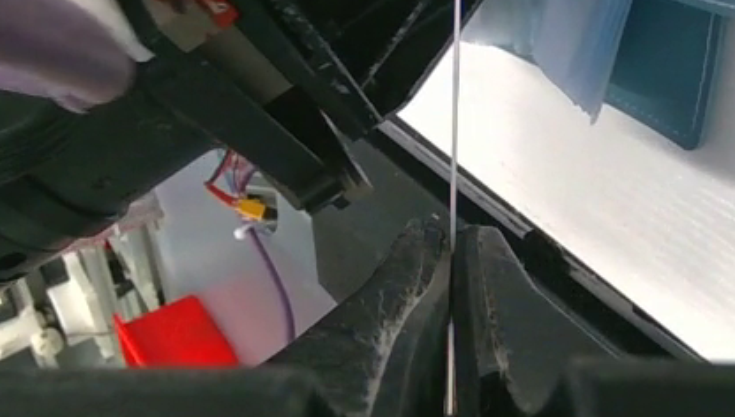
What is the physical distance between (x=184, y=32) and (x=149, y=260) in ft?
3.04

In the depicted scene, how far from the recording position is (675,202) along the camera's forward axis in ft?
0.68

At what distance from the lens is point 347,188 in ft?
0.60

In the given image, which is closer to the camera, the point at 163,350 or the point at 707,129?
the point at 707,129

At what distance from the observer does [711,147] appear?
7.50 inches

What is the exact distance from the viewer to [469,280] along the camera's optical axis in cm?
10.9

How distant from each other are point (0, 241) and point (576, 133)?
0.523 feet

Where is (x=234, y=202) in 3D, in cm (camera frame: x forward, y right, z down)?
(51.0, -8.4, -0.5)

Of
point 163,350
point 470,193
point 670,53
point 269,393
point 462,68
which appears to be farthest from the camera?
point 163,350

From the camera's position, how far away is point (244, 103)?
5.60 inches

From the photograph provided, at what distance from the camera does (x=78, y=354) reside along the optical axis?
5.131 feet

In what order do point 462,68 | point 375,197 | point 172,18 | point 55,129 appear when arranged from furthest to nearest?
point 375,197, point 462,68, point 55,129, point 172,18

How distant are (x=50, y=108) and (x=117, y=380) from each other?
0.12 meters

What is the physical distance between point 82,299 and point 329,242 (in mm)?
1218

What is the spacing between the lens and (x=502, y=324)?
0.09m

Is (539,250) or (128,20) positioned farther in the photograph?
(539,250)

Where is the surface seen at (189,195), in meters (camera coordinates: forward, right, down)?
(0.706, -0.154, -0.014)

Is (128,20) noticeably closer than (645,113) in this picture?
Yes

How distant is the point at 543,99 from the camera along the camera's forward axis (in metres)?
0.24

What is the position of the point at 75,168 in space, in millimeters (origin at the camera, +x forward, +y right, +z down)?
(154, -55, -8)

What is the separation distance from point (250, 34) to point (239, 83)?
0.01 meters

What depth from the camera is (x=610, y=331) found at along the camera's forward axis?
0.26m

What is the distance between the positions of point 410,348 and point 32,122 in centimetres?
9.3
